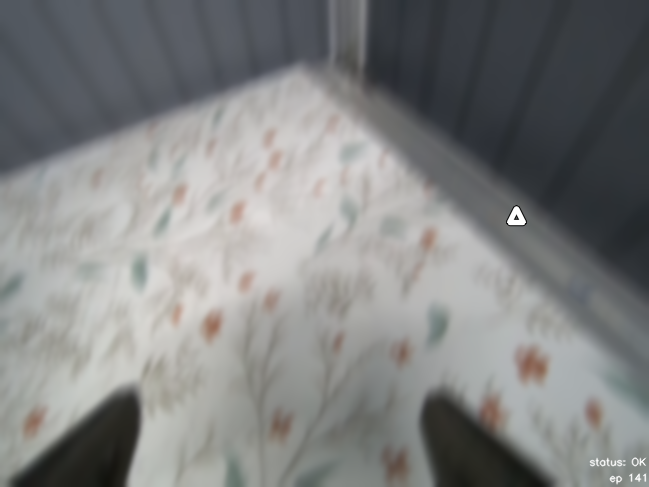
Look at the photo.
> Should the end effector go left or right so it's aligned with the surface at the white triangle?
right
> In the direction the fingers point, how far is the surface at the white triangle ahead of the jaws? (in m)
0.174
